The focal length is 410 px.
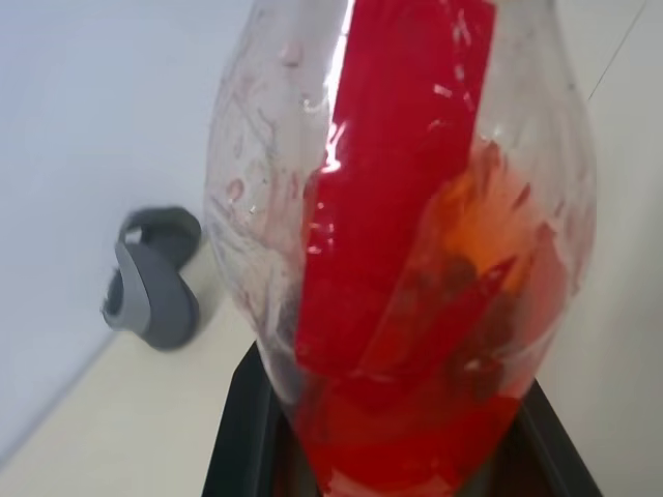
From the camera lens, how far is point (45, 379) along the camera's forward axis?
1.522ft

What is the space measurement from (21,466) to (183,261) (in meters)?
0.275

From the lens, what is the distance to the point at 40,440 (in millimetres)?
446

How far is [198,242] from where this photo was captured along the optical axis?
494 millimetres

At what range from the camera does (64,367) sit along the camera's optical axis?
47.4cm

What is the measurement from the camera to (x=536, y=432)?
0.062 metres

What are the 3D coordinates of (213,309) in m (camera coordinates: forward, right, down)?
(0.409, -0.117, 0.059)

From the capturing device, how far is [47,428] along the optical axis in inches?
17.83

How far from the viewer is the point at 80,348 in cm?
47.9

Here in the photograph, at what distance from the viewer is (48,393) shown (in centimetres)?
46.9

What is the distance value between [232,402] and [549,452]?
0.049m

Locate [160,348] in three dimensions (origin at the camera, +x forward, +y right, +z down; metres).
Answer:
(0.403, -0.169, 0.098)

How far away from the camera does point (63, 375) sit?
47.5 centimetres

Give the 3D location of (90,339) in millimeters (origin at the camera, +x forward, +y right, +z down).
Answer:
(484, -287, 107)
